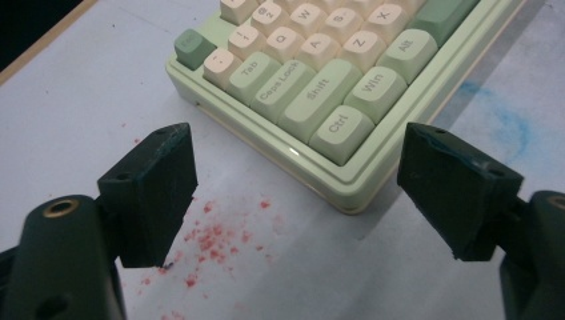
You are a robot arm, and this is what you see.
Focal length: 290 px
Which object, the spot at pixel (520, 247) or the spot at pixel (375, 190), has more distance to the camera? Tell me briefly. Probably the spot at pixel (375, 190).
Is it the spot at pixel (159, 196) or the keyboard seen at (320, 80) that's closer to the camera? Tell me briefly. Going with the spot at pixel (159, 196).
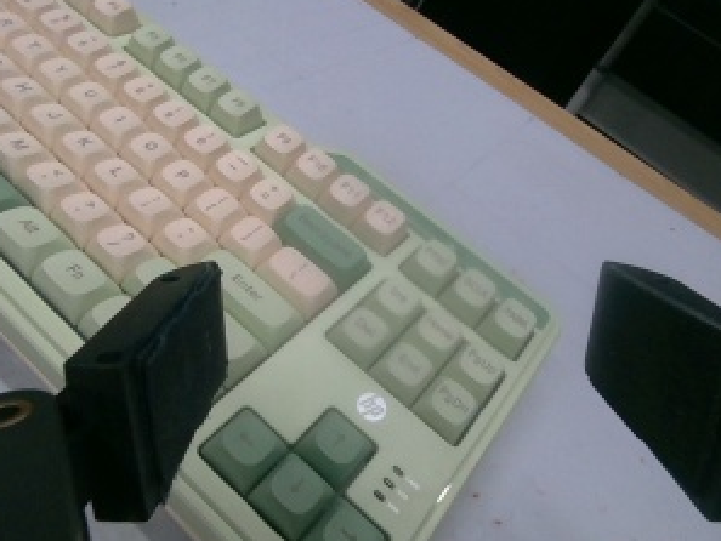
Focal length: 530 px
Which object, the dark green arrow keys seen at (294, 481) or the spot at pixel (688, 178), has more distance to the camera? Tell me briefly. Probably the spot at pixel (688, 178).
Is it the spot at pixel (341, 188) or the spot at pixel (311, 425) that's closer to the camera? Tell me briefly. Going with the spot at pixel (311, 425).
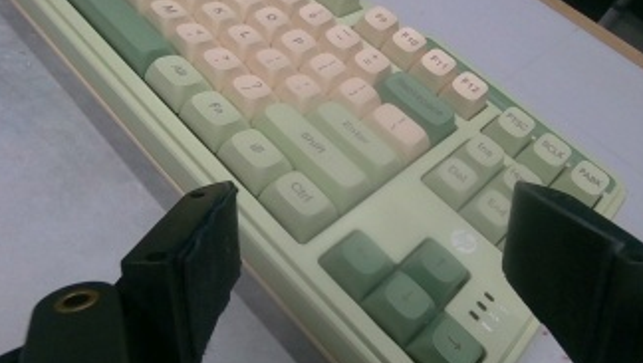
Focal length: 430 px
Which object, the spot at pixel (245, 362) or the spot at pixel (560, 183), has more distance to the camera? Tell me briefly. Probably the spot at pixel (560, 183).
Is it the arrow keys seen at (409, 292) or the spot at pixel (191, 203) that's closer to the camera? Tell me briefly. Going with the spot at pixel (191, 203).
